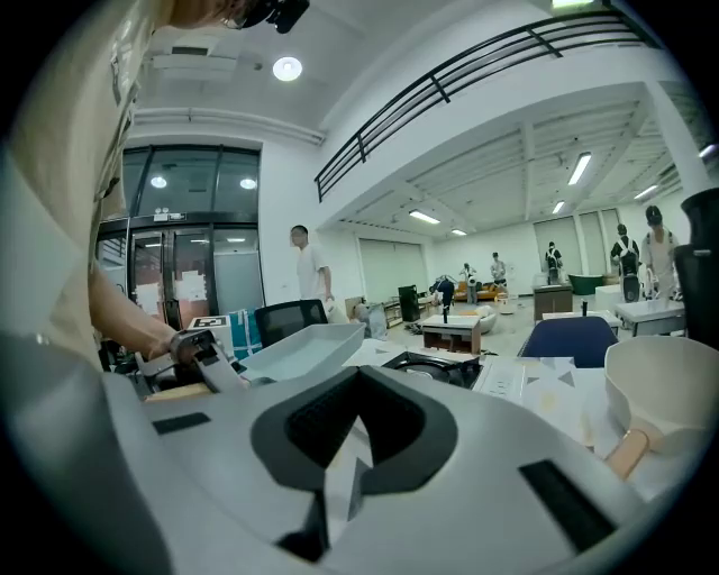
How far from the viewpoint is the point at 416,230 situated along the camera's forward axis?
554.7 centimetres

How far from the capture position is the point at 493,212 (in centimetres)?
375.1

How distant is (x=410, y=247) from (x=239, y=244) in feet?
17.41

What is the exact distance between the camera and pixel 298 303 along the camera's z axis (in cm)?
118.3

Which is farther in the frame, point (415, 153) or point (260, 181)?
point (260, 181)

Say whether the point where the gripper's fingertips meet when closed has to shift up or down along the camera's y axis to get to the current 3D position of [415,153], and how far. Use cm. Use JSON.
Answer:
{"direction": "up", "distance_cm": 153.6}

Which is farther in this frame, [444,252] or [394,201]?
[444,252]

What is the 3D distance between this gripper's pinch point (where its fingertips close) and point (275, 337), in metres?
1.05

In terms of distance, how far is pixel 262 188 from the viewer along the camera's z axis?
2917mm

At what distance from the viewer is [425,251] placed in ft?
19.67

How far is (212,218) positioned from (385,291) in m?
4.61

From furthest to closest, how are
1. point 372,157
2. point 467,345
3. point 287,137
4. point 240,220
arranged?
point 287,137 > point 240,220 > point 372,157 > point 467,345

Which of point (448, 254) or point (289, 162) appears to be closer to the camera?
point (289, 162)

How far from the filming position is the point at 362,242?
4660 millimetres

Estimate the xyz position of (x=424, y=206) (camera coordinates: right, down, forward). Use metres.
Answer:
(1.424, -1.726, 3.480)

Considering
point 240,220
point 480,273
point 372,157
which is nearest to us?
point 372,157

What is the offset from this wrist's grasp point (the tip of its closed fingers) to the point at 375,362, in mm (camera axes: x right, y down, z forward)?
(61, 230, 464)

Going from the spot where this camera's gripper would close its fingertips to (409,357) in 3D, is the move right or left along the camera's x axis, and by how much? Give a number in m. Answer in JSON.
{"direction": "right", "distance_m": 0.128}

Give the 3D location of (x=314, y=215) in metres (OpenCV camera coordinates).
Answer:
(-1.053, -1.539, 3.613)

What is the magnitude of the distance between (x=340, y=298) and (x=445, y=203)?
129.11 inches

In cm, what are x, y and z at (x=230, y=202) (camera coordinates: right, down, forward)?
(-257.3, -159.5, 269.4)

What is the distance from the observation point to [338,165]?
9.821 ft

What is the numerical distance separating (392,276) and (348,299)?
73.11 inches

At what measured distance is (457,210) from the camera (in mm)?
3764

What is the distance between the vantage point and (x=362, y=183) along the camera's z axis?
2328 mm

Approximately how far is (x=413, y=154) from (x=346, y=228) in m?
2.83

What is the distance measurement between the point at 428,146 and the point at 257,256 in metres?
3.34
